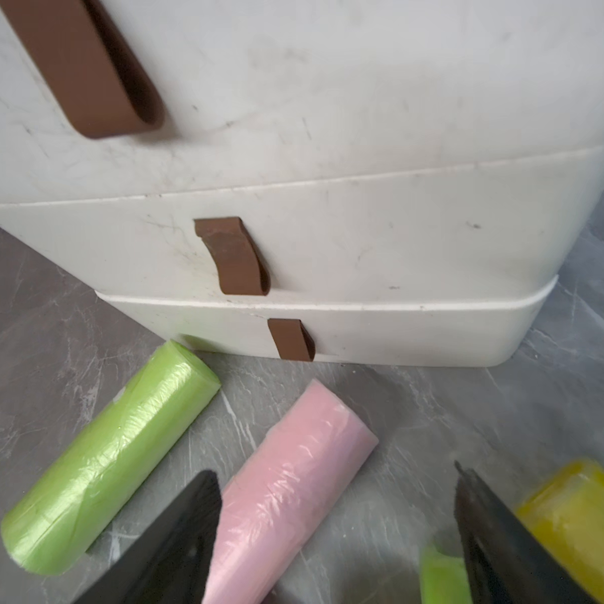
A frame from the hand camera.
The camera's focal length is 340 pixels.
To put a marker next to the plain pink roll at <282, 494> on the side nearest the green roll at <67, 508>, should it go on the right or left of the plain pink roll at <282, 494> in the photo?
left

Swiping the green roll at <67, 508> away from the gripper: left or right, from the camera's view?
left

